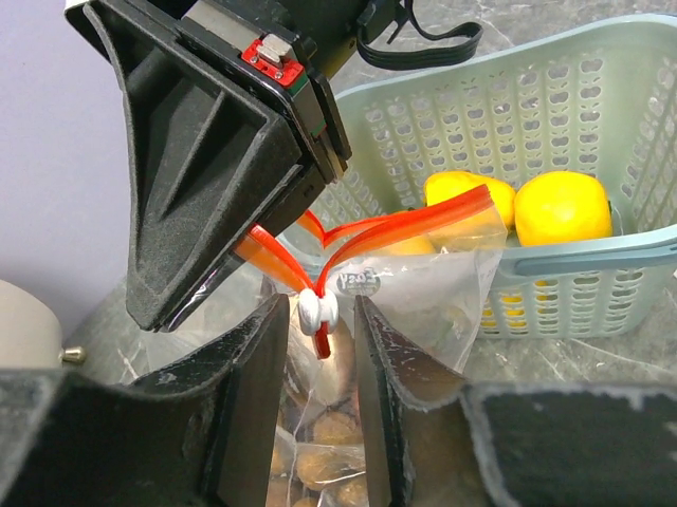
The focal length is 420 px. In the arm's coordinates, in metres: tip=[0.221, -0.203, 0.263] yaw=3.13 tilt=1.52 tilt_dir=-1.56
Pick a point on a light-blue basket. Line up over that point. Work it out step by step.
Light-blue basket: at (582, 99)
Going straight down, the gripper lands at: (340, 308)
Offset right in the picture: about 0.155 m
Offset up in the picture: about 0.228 m
Picture right, in the arm's axes = (cos(yaw), sin(yaw)) = (cos(3.13), sin(3.13)) = (-1.000, 0.012)
Picture up, in the arm's axes = (-sin(yaw), cos(yaw)) = (-0.012, -1.000)
Move = offset right * picture right + offset up * picture up = 0.155 * (-1.000, 0.012) + 0.228 * (-0.012, -1.000) = (-0.158, -0.226) m
New position = tip + move = (0.221, -0.203) + (-0.158, -0.226) = (0.063, -0.429) m
Length of the move = sqrt((-0.158)^2 + (-0.226)^2) = 0.276 m
Lined up before the move (within 0.02 m)? 0.276 >= 0.02, so no
